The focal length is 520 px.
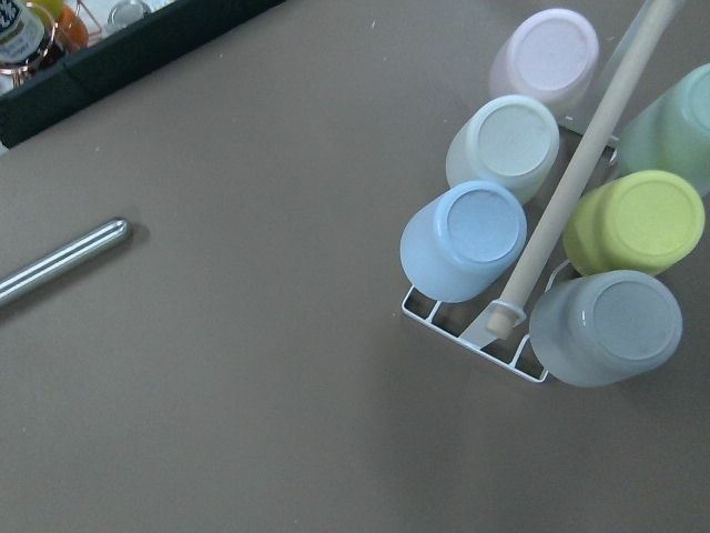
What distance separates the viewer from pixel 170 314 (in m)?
0.485

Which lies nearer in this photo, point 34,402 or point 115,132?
point 34,402

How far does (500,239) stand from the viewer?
1.016 feet

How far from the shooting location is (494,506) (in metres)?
0.416

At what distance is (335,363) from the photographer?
458 mm

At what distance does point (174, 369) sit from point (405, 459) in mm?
221

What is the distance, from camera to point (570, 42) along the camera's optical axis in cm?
33.1

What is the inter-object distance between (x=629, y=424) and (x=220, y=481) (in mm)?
345

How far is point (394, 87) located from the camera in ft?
1.725

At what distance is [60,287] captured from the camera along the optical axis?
0.504 metres

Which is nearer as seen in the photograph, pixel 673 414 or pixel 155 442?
pixel 673 414

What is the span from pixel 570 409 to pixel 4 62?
2.098 feet

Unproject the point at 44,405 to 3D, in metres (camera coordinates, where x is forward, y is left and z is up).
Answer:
(0.474, 0.286, -0.126)

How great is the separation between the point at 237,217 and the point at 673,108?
0.367 meters

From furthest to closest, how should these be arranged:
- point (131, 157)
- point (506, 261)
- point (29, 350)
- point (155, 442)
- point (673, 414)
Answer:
1. point (131, 157)
2. point (29, 350)
3. point (155, 442)
4. point (673, 414)
5. point (506, 261)

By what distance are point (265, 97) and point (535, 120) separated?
1.026 feet

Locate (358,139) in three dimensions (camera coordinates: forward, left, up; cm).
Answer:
(51.4, -0.3, 13.0)

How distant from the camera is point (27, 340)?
0.493 meters

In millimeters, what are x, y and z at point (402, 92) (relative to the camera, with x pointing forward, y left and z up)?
(523, -47, 179)

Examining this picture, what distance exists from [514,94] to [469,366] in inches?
8.89

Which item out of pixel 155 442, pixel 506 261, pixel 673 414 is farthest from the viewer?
pixel 155 442

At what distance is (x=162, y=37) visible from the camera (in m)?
0.518

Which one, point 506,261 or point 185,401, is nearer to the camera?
point 506,261
